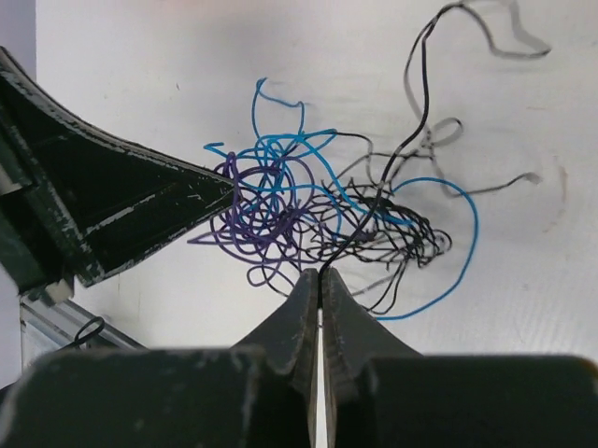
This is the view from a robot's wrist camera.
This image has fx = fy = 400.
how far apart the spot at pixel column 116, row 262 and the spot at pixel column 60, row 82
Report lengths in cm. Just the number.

42.1

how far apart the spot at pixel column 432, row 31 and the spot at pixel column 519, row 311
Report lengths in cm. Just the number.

17.2

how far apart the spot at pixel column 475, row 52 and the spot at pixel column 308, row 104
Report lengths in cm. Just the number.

11.6

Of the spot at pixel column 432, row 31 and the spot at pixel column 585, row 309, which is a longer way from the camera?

spot at pixel column 432, row 31

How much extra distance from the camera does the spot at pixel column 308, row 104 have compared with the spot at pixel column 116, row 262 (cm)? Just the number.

10.5

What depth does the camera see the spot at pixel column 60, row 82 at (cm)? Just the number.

50.1

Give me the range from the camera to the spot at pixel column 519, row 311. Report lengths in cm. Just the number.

22.0

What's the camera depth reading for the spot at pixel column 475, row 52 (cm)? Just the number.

22.2

